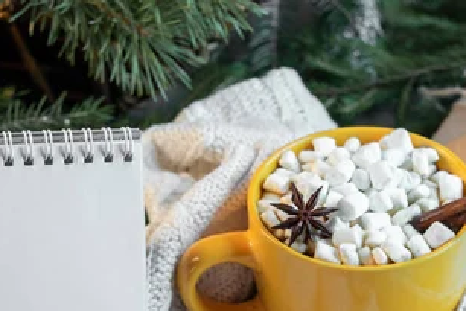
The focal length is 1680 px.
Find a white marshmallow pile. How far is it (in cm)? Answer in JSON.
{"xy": [364, 198], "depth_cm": 82.8}
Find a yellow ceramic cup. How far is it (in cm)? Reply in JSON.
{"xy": [335, 288], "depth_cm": 82.0}
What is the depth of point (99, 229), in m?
0.775
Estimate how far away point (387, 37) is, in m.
1.089
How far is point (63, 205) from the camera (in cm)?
76.9
